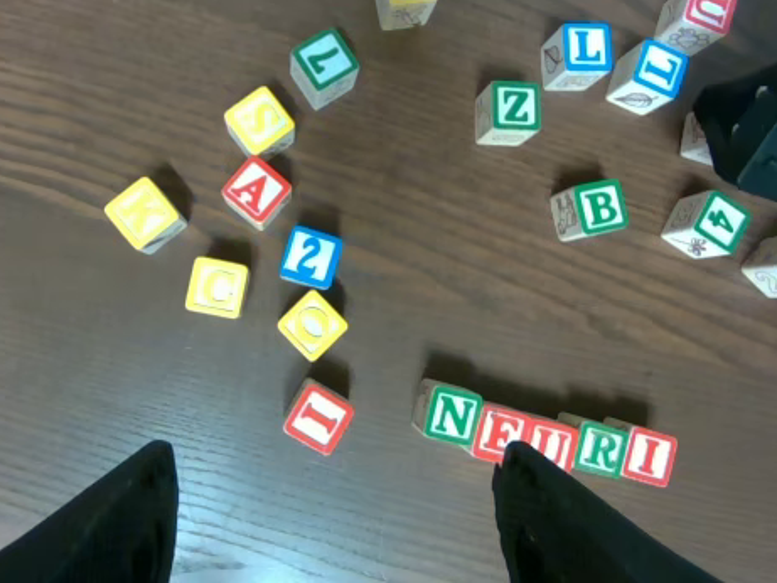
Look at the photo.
If the arm carries something sideways from the yellow-faced block at (312, 324) to the cube at (509, 101), which direction does it move across the picture, right or left?
=> right
Of the yellowish block at (258, 122) or the cube at (509, 101), which one would someone be wrong to call the one on the right in this photo?
=> the yellowish block
If the yellowish block at (258, 122) were nudged away from the picture's centre line, which way would it travel, left or right?
=> left
